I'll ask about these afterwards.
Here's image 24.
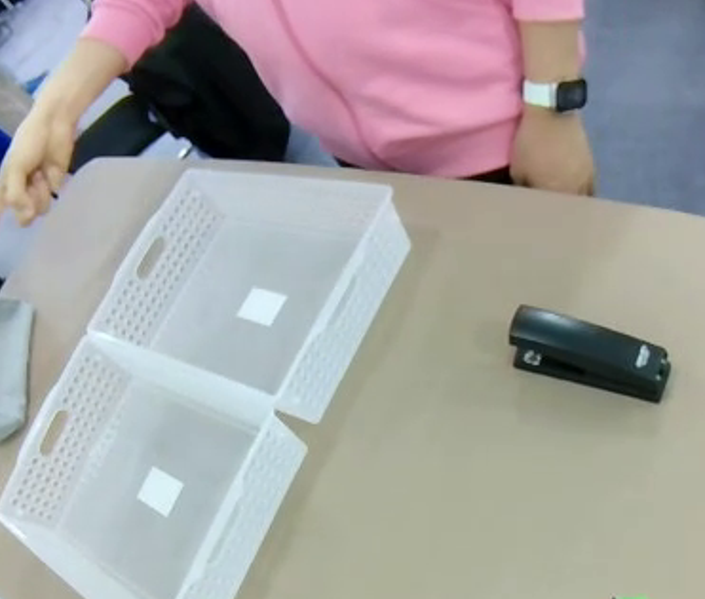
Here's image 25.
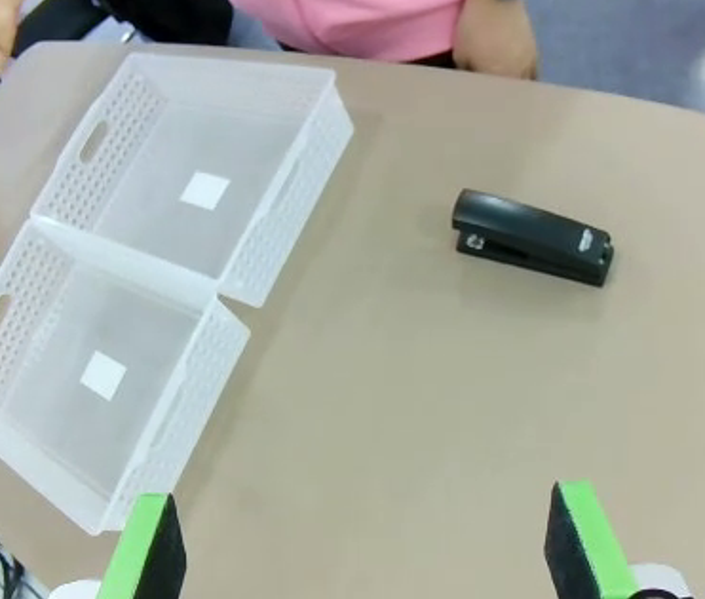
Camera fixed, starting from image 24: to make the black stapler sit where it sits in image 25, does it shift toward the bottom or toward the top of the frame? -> toward the top
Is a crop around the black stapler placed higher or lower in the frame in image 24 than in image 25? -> lower
